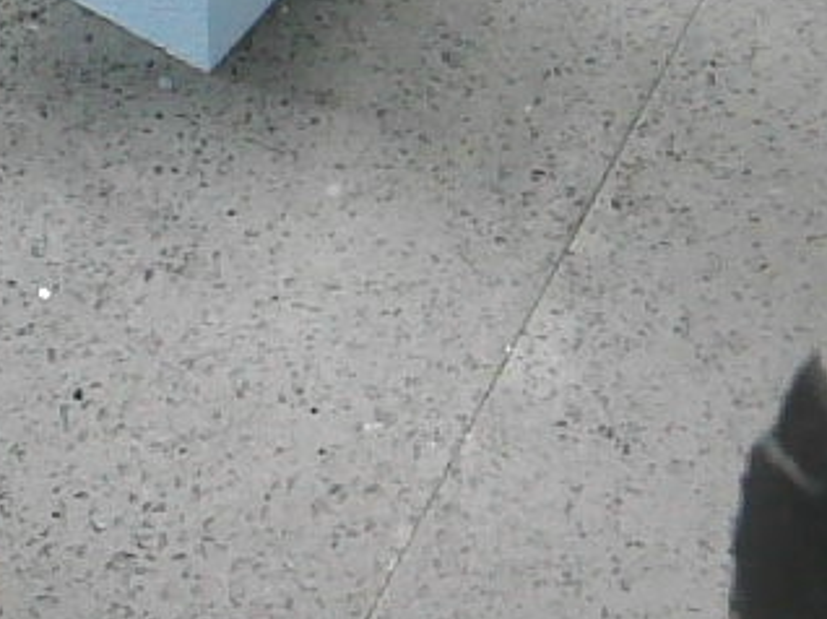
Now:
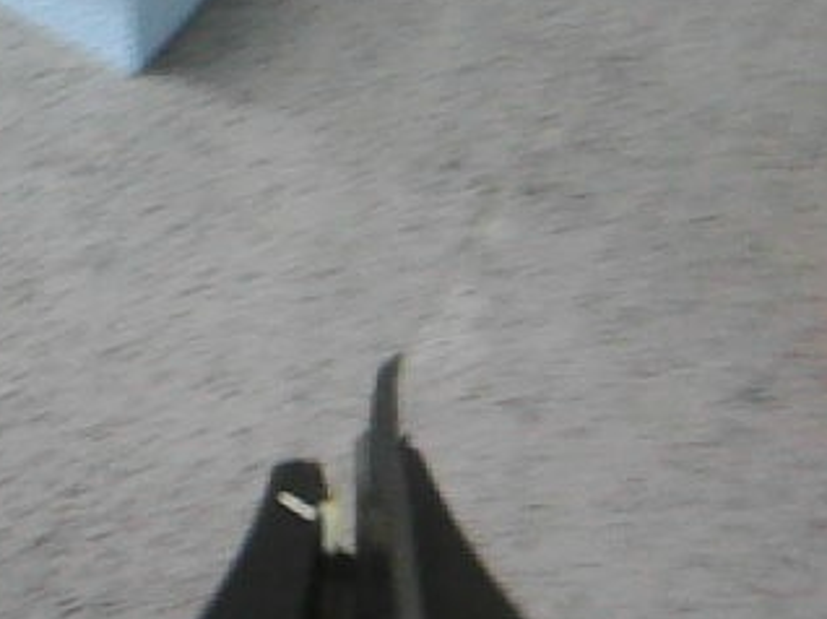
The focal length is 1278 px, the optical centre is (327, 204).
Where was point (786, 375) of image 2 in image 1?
out of view
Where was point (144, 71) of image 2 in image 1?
[219, 68]
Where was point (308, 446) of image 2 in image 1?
[394, 469]
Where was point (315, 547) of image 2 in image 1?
on the gripper
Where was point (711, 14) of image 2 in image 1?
[812, 16]
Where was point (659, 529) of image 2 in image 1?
hidden
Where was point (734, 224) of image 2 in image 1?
out of view
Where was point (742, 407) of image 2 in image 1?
out of view
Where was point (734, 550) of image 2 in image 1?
out of view
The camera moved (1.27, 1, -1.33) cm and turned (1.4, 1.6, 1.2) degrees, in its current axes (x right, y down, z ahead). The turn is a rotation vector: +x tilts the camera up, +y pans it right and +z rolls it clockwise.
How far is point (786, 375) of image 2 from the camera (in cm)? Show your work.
In image 1: out of view, so can't triangulate
Estimated depth ≈ 33.6 cm
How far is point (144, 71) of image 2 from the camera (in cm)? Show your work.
In image 1: (219, 68)
Lens distortion: small
Corrected for the turn = (219, 68) rotated by (-1.4, -1.6, -1.2) degrees = (181, 102)
Disparity in x = 181 − 144 = 37 px
Pixels from centre = 181 − 327 = -146 px
Depth = (focal length × move right − pixels from centre × move ahead) / disparity = (1278 × 1.27 − (-146) × (-1.33)) / 37 = (1623.06 − 194.18) / 37 = 1428.88 / 37 = 38.6 cm
